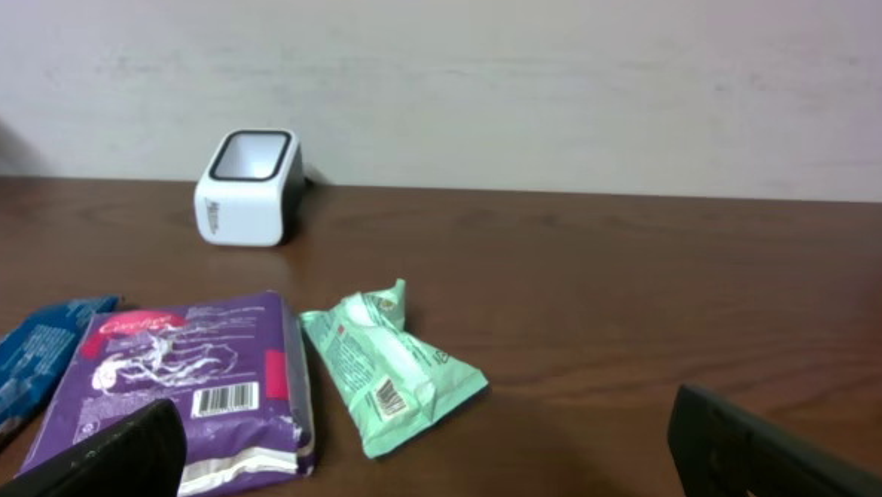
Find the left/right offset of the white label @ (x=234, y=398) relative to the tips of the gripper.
Left: 3.7 in.
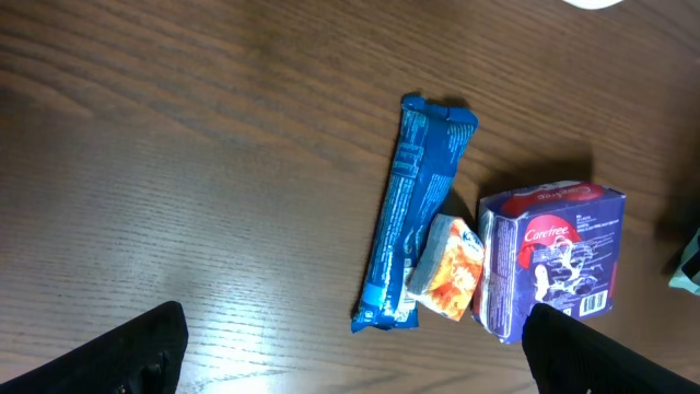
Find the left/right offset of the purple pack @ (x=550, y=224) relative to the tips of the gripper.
Right: 6.2 in.
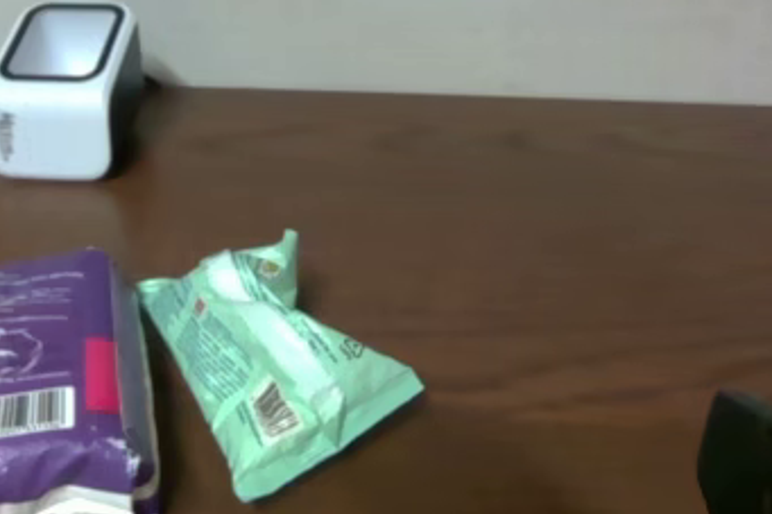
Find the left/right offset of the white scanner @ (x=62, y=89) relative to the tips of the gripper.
Left: 6.4 in.
